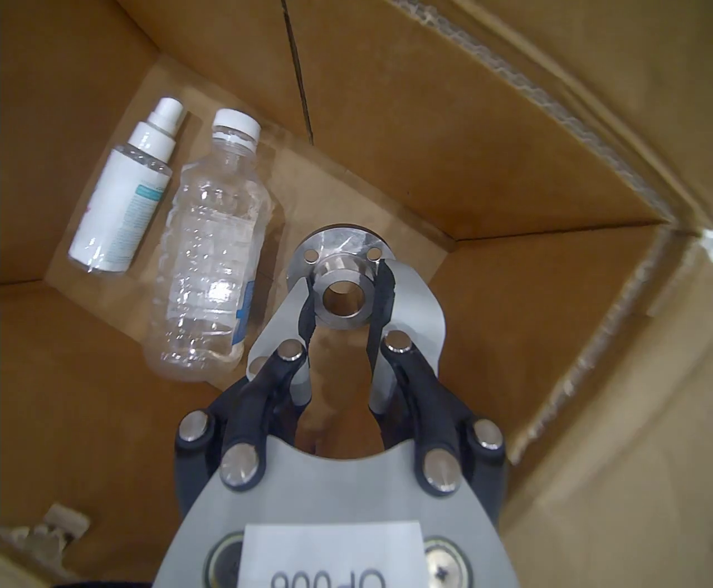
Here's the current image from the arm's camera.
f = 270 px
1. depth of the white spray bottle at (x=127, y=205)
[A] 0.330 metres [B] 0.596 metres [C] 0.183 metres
[C]
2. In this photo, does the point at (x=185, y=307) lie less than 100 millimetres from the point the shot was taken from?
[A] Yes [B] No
[B]
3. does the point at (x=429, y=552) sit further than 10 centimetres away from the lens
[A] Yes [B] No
[B]
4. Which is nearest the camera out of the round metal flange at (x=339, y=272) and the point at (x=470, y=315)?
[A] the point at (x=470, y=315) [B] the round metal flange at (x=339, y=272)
[B]
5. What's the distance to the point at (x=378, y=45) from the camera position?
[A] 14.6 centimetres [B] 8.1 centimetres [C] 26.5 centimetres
[B]
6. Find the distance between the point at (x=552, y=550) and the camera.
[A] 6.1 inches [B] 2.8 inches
[B]
